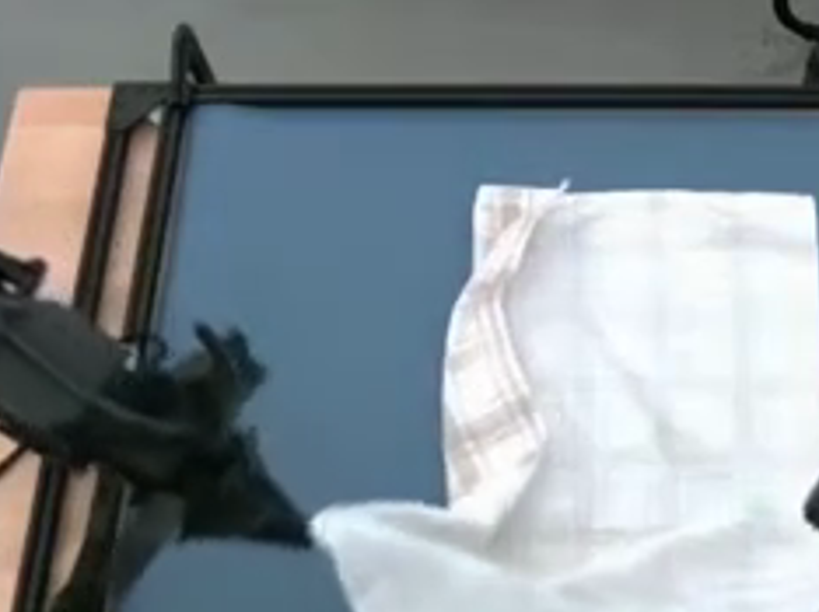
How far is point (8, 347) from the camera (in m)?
0.56
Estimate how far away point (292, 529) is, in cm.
67.4
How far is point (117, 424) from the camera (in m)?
0.63
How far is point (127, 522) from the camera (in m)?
0.58
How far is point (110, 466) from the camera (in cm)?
64.1
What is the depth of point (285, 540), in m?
0.68
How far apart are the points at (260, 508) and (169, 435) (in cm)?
7.3
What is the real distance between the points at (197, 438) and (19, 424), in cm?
28.6
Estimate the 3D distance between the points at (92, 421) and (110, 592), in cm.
9.7
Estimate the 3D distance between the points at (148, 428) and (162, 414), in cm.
1.2
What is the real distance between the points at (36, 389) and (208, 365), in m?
0.09
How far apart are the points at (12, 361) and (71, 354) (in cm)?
2.7
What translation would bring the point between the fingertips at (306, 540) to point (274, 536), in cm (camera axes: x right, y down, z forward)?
-1.6, -0.5, -1.1
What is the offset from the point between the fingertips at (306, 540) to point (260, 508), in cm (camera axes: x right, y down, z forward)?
-2.2, -2.4, -2.1
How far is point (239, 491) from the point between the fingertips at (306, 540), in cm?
5.6
